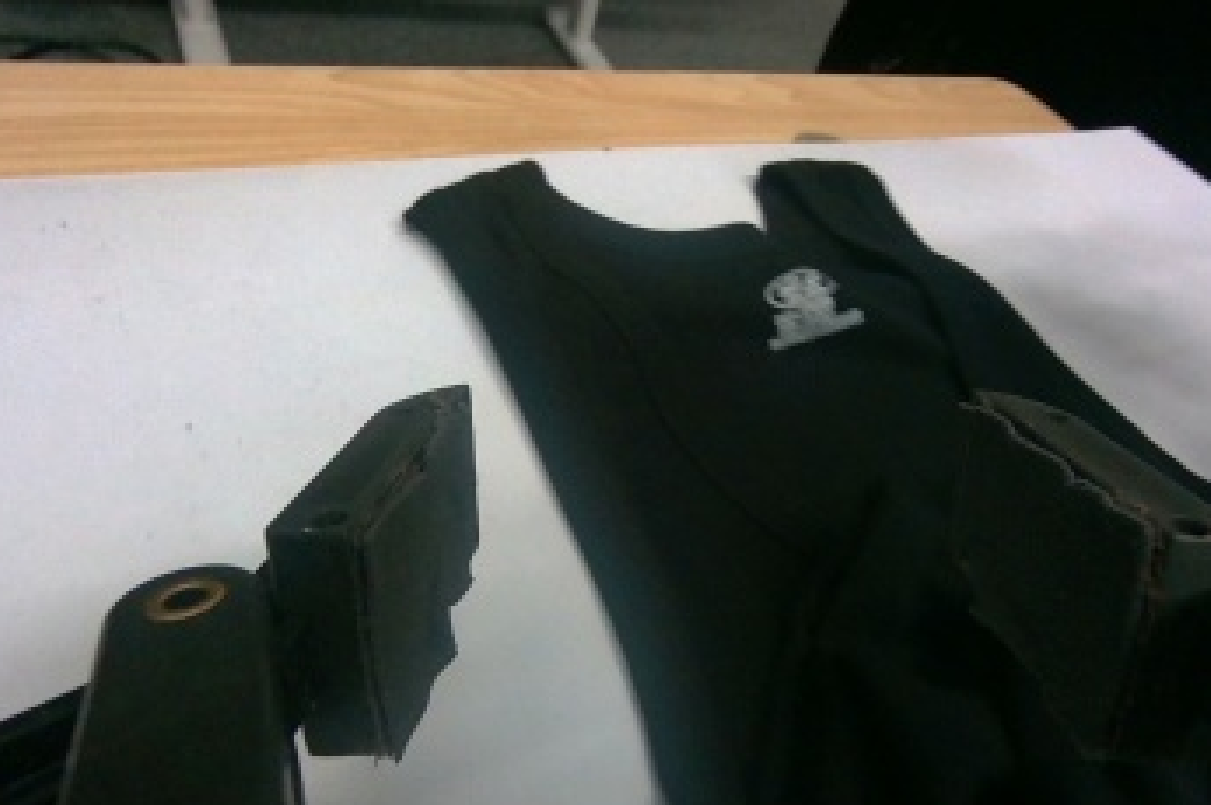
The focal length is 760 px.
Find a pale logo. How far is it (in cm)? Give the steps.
Location: (813, 309)
Endpoints: (798, 267), (818, 337)
Apparent size = √((818 - 798)² + (337 - 267)²) = 73 px
Real size ≈ 2.5 cm
Distance from the camera = focal length · real size / apparent size = 760 · 2.5 / 73 = 26.0 cm
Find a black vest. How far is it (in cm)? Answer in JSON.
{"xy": [729, 453], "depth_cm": 21.3}
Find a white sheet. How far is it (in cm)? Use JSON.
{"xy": [148, 348], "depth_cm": 18.7}
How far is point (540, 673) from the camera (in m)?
0.162
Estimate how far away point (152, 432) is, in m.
0.173
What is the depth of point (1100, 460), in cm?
8.0
